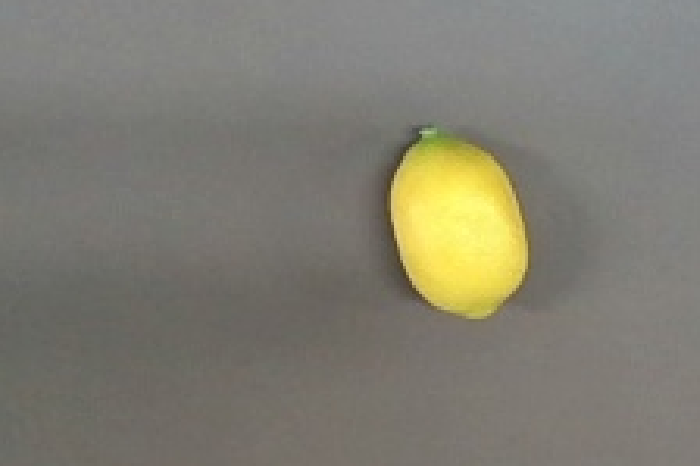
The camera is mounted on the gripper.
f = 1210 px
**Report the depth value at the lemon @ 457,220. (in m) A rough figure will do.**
0.55 m

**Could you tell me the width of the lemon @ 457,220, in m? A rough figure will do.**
0.06 m

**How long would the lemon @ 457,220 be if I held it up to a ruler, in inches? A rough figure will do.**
4 in

